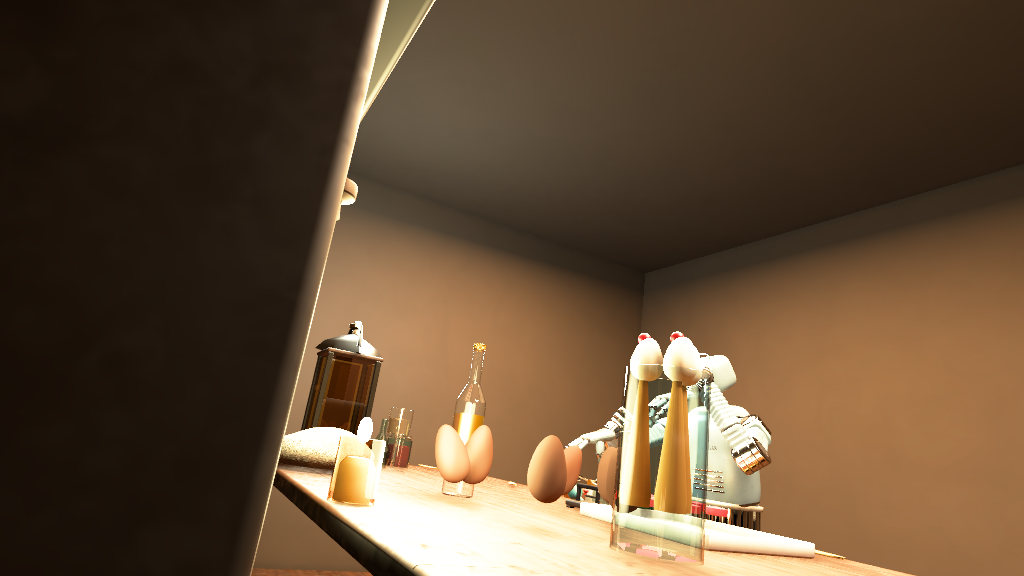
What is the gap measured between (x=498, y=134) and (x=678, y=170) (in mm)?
1139

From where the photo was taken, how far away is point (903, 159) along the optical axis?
3.133 meters

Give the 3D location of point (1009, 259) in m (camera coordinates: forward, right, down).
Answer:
(2.968, 2.569, -0.147)

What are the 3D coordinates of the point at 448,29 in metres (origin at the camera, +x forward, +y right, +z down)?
(2.645, -0.292, -1.190)

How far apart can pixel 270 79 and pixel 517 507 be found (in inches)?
57.70

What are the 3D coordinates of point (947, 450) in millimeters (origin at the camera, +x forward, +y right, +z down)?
(2994, 2268, 846)

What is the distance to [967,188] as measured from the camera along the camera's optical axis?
10.586 feet

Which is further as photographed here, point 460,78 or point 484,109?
point 484,109

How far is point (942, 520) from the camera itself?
115.58 inches

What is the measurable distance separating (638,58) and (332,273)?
2.513m

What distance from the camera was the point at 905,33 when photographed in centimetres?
230.3

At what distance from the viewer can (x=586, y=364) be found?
16.358ft

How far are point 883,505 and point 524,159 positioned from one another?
2889mm

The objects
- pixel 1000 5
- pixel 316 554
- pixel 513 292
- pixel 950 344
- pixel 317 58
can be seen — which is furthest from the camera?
pixel 513 292

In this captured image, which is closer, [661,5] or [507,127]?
[661,5]

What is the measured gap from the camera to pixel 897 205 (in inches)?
139.69

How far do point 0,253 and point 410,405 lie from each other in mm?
3997

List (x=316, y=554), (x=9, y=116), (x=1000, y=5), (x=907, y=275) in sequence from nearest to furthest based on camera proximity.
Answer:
(x=9, y=116)
(x=1000, y=5)
(x=907, y=275)
(x=316, y=554)

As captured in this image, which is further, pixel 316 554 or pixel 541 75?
pixel 316 554

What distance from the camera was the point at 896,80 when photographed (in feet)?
8.407

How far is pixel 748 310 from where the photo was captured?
433.5 centimetres

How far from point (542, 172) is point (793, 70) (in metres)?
1.658

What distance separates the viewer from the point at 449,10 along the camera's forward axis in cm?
252.8
